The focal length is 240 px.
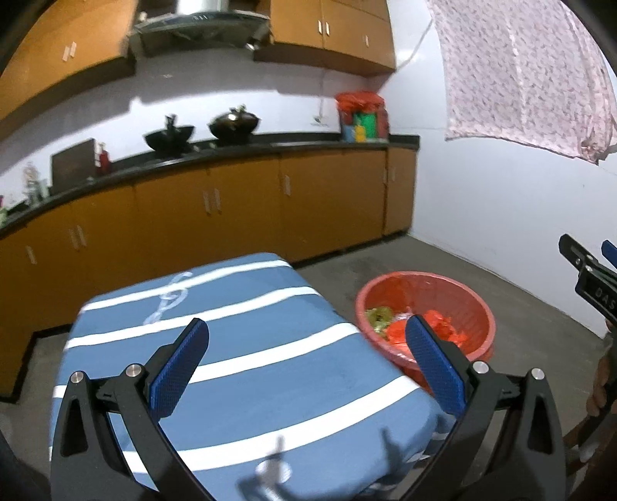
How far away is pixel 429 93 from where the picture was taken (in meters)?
1.347

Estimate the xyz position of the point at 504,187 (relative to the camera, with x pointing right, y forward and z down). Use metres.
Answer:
(1.249, 1.092, -0.396)

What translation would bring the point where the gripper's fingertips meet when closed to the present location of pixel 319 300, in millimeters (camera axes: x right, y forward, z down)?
(20, 299, 58)

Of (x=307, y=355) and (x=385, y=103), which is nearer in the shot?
(x=307, y=355)

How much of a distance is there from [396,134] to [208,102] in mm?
1509

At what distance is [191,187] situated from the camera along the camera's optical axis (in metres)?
1.001

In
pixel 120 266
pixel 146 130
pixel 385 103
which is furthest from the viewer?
pixel 385 103

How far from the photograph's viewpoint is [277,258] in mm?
590

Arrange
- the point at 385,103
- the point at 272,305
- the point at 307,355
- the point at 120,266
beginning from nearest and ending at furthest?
1. the point at 307,355
2. the point at 272,305
3. the point at 120,266
4. the point at 385,103

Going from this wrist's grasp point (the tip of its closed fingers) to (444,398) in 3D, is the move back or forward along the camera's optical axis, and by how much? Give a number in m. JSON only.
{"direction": "back", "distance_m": 0.066}

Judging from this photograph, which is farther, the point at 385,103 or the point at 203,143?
the point at 385,103

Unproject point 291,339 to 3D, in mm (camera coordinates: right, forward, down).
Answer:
(-25, 342, 135)

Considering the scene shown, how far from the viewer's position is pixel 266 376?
11.03 inches

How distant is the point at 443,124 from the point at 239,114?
54.84 inches

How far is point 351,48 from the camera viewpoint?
4.117 feet

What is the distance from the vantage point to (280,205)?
1.270m

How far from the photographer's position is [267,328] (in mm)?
363

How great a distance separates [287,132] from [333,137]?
43.1cm

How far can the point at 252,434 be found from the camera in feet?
0.652

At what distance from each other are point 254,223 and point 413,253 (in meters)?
1.156

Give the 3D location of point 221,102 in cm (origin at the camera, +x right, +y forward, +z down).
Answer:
(-60.9, 134.7, -102.9)

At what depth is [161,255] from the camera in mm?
1033

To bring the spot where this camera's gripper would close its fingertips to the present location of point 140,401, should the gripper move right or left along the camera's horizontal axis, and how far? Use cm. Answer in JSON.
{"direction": "left", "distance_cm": 5.1}

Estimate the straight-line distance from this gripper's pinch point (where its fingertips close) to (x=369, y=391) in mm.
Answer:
200

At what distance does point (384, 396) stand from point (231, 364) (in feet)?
0.689

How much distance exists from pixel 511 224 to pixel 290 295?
1.515m

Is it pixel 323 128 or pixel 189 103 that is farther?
pixel 323 128
